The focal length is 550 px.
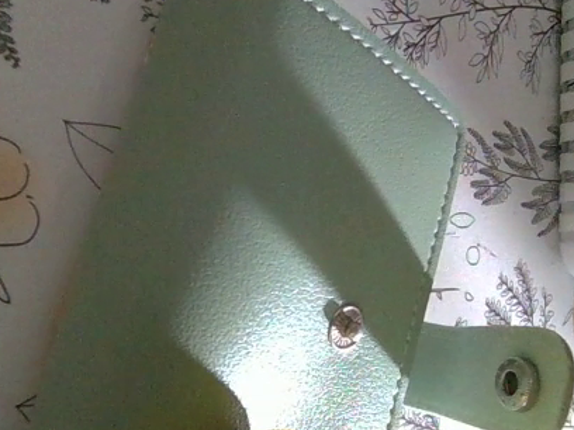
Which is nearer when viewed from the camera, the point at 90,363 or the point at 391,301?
the point at 90,363

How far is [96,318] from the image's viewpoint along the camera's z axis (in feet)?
0.253

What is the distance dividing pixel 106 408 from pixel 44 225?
0.031 metres

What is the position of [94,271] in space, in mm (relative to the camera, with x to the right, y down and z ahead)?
(-28, 8, 79)

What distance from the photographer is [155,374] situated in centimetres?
7.9

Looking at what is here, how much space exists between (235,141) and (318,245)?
2.3cm

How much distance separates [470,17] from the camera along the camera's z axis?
16.0 centimetres

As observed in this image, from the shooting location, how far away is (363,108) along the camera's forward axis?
0.332ft

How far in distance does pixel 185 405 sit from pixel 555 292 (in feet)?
0.492

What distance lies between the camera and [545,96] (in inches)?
7.28

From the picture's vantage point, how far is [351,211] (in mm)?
99

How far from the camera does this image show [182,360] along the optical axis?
0.080 meters

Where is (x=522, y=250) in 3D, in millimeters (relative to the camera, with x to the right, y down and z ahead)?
(73, 11, 174)

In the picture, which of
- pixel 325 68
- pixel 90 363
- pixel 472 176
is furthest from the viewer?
pixel 472 176

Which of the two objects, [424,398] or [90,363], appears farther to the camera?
[424,398]

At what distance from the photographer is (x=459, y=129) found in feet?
0.390

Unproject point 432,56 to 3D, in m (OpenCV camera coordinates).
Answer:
(0.038, -0.041, 0.149)

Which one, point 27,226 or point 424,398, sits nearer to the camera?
point 27,226

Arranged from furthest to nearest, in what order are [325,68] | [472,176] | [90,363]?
[472,176] → [325,68] → [90,363]

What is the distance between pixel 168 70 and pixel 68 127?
0.020m

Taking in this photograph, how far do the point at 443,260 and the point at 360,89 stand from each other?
6.7 centimetres

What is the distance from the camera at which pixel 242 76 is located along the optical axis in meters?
0.088
